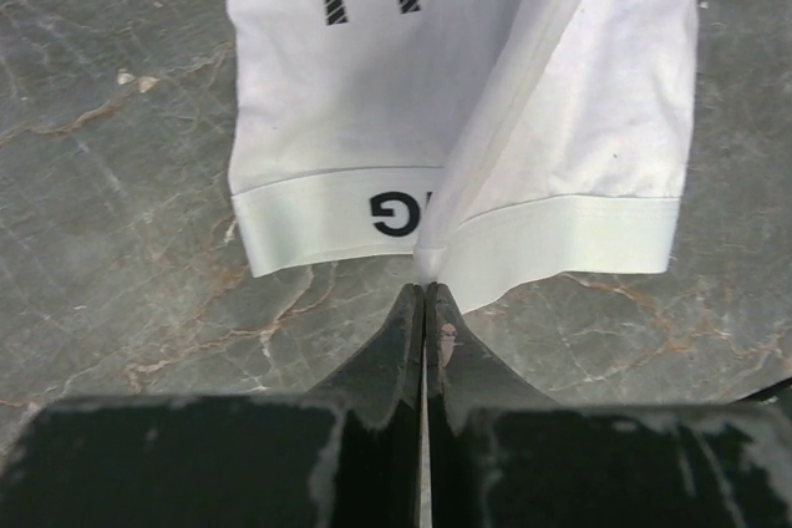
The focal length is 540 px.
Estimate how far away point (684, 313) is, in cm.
25.7
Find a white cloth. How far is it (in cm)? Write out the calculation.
Position in the image: (466, 60)
Opposite edges: (238, 120), (691, 120)
Apparent size = 691 - 238 = 453 px
True size: about 16.3 cm
Distance from the camera = focal length * true size / apparent size = 540 * 16.3 / 453 = 19.4 cm
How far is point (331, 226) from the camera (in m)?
0.204
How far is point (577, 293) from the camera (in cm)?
24.0
